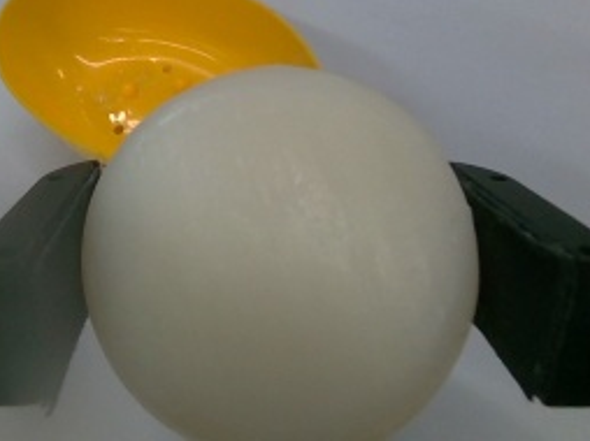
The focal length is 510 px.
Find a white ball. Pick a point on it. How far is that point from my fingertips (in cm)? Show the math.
Where the fingertips would meet: at (266, 191), depth ≈ 11.2 cm
White ball: at (279, 249), depth ≈ 7.0 cm
Forward = object depth - fingertip depth = 7.0 - 11.2 = -4.2 cm
Right of the fingertips ≈ -0.1 cm
Down from the fingertips ≈ 0.6 cm
Straight-line distance = √(forward² + right² + down²) = √((-4.2)² + (-0.1)² + 0.6²) = 4.2 cm
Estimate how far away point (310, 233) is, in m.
0.071
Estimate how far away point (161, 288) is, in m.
0.073
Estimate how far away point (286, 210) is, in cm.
7.2
